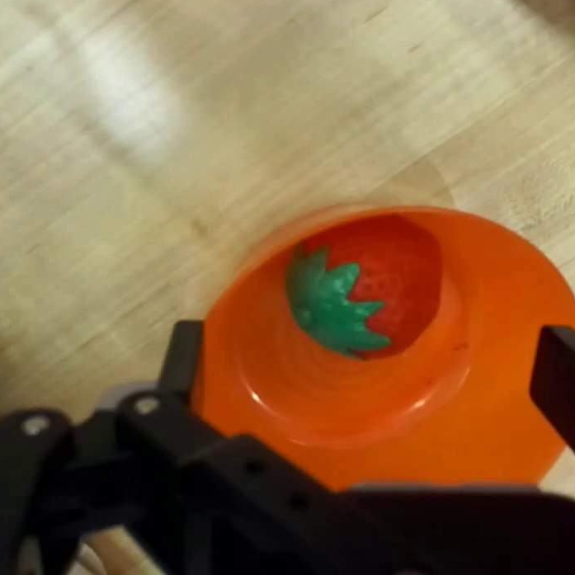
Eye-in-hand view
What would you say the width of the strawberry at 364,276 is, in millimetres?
52 millimetres
